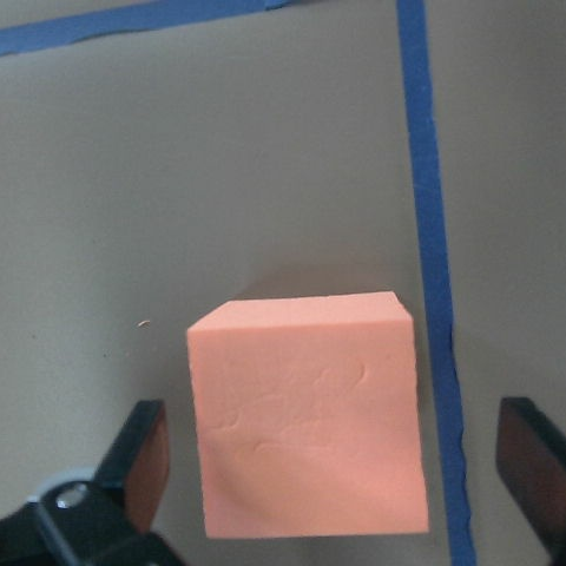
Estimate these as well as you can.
How much left-right adjustment before the fingers are lined up with the orange block in m? Answer in a sentence. The off-center distance of the orange block from the gripper centerline is 0.007 m to the left.
